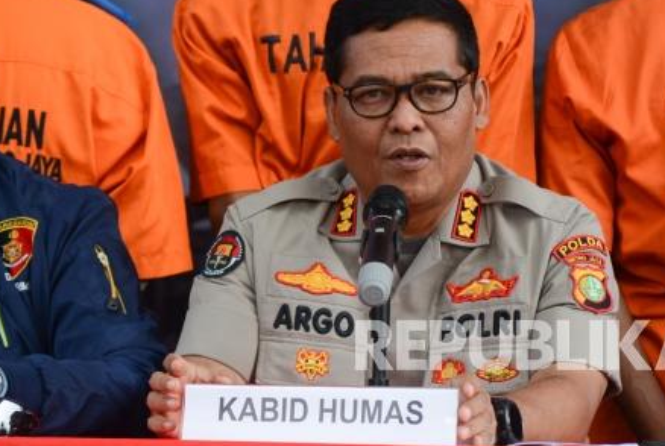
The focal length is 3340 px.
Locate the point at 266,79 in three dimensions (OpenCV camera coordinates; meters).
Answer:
(-0.13, -0.29, 6.82)

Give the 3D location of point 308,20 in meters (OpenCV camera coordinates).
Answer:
(-0.05, -0.41, 6.79)

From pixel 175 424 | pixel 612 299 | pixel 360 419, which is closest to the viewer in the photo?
pixel 360 419

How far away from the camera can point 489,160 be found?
6.08m

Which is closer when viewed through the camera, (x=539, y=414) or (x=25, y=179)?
(x=539, y=414)

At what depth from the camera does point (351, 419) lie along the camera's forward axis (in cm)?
391

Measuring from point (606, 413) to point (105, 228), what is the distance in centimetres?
128

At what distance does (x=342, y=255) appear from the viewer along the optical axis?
5899 mm

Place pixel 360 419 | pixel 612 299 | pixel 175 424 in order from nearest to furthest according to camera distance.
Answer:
1. pixel 360 419
2. pixel 175 424
3. pixel 612 299

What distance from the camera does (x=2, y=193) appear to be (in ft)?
19.4

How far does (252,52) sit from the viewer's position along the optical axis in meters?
6.84

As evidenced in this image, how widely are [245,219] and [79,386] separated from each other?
911mm

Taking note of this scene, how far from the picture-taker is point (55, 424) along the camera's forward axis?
506 cm

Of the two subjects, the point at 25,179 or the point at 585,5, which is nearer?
the point at 25,179

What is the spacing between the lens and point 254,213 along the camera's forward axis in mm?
5988

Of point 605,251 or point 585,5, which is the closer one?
point 605,251

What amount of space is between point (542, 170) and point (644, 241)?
394 mm

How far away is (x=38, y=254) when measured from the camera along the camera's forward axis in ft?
18.9

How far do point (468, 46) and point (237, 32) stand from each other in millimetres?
1056

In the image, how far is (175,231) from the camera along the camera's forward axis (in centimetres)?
692

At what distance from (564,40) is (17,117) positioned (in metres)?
1.17

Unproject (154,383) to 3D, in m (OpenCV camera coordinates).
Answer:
(-0.26, 0.23, 4.87)

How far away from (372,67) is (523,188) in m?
0.34
